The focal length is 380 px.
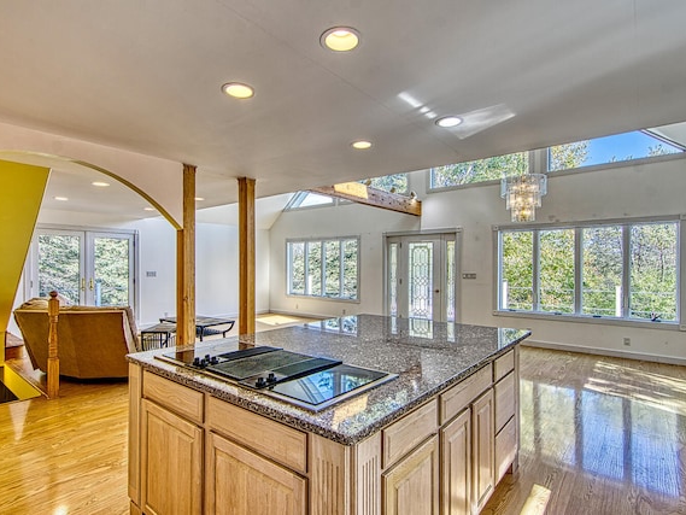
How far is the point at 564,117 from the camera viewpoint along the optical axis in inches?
96.3

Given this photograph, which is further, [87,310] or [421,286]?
[421,286]

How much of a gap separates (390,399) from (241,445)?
1.86 feet

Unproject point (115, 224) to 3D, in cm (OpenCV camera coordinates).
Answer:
(-454, -65, 740)

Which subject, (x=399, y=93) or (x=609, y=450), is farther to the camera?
(x=609, y=450)

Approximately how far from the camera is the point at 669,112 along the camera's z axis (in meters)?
2.38

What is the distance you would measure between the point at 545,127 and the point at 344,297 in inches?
255

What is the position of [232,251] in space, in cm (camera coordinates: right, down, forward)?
(-278, -15, 939)

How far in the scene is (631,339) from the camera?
214 inches

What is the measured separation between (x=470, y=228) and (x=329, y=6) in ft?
19.6

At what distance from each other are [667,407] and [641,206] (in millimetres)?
2946

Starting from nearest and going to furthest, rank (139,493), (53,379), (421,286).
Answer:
(139,493) → (53,379) → (421,286)

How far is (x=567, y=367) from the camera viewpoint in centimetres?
500

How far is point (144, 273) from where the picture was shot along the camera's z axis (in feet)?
25.6

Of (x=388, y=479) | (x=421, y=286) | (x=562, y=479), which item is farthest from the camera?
(x=421, y=286)

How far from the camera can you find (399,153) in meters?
3.23

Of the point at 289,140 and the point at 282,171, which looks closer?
the point at 289,140

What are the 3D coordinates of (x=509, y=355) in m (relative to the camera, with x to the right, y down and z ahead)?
(1.01, 0.60, 2.34)

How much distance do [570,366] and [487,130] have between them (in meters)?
3.86

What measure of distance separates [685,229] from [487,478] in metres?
5.02

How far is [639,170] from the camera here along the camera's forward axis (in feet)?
17.7

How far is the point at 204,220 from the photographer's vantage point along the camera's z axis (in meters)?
8.64

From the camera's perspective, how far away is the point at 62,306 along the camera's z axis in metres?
4.07
